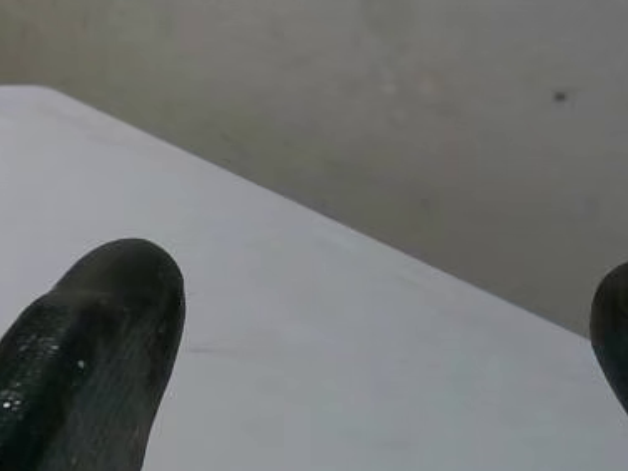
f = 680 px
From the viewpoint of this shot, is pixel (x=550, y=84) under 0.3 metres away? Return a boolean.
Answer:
false
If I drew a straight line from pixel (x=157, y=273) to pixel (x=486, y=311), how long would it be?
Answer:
About 0.365 metres.
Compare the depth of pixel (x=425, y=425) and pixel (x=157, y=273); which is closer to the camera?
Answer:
Pixel (x=157, y=273) is closer to the camera.
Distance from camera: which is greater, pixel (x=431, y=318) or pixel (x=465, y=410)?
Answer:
Pixel (x=431, y=318) is further.
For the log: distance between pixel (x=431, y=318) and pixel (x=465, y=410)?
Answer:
approx 0.090 metres
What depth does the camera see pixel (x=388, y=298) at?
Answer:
0.423 metres from the camera.
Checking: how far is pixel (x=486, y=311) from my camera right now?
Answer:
Somewhere near 0.432 metres.
